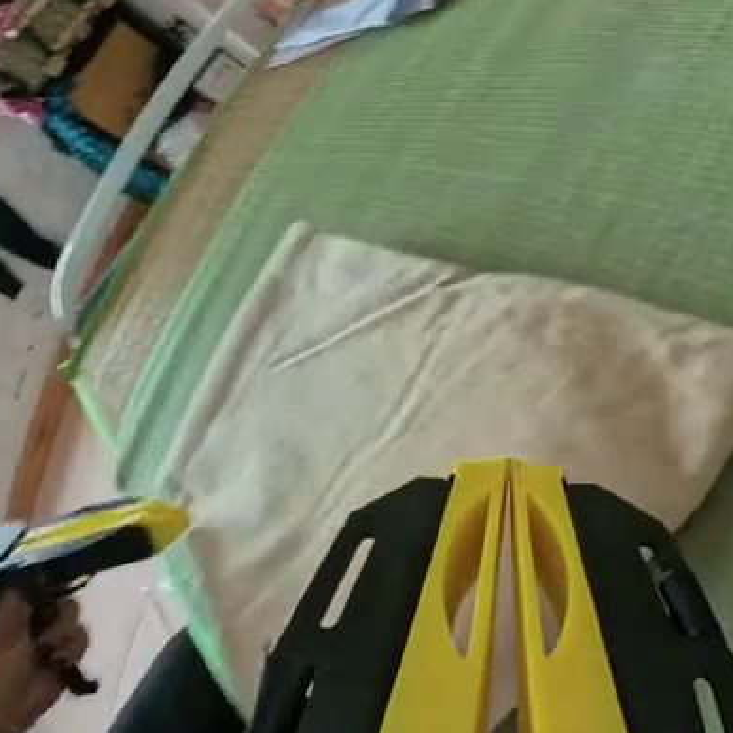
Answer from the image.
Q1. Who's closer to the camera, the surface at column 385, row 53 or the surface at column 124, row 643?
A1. surface at column 385, row 53

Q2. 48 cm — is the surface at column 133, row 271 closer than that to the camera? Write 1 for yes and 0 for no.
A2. 0

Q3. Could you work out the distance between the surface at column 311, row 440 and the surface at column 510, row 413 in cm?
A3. 16.9

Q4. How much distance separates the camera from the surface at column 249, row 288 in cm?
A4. 65.6

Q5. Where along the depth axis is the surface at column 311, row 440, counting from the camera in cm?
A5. 40.8

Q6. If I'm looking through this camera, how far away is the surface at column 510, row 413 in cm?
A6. 29.8

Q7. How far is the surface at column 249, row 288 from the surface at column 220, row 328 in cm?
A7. 5.9

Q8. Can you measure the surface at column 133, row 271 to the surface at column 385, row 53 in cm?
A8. 58.4

